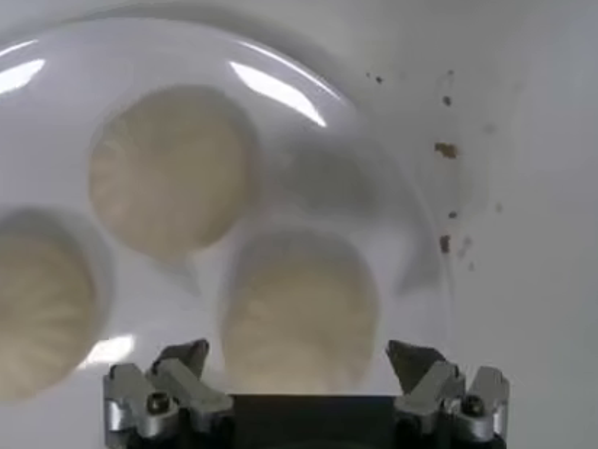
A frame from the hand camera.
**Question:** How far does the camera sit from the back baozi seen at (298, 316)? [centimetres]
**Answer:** Approximately 25 centimetres.

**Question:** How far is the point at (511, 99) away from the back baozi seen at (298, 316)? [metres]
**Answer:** About 0.18 metres.

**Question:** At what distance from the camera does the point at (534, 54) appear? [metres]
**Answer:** Somewhere near 0.29 metres.

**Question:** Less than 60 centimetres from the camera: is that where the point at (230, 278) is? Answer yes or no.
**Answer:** Yes

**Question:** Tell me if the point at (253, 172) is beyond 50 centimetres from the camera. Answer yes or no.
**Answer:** No

